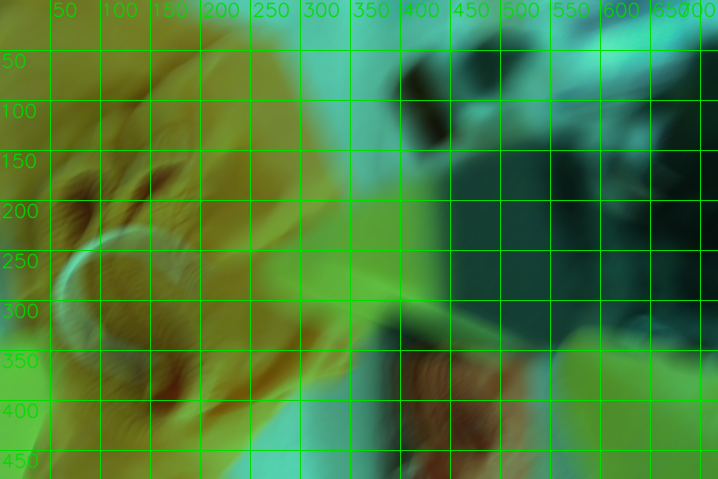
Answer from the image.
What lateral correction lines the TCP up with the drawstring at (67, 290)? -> 11.1 cm left.
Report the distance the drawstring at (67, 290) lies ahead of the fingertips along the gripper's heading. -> Roughly 12.1 cm.
